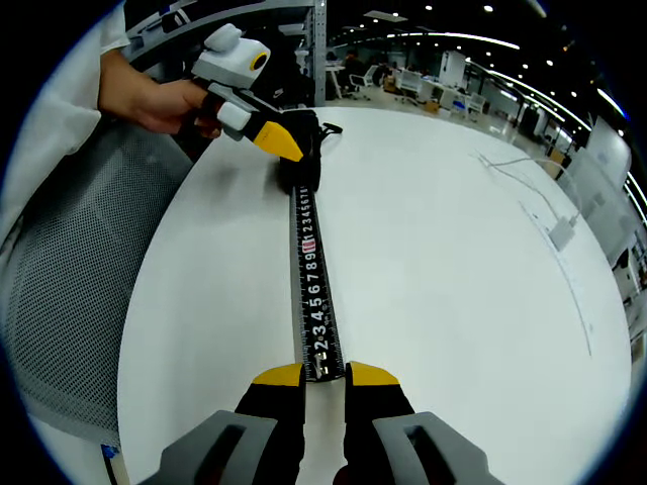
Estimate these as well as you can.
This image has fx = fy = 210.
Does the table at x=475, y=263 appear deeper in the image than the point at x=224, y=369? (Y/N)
Y
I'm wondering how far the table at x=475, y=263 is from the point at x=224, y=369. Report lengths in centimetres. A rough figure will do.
approx. 24 centimetres
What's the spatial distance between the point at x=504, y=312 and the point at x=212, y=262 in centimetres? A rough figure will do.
approx. 28 centimetres
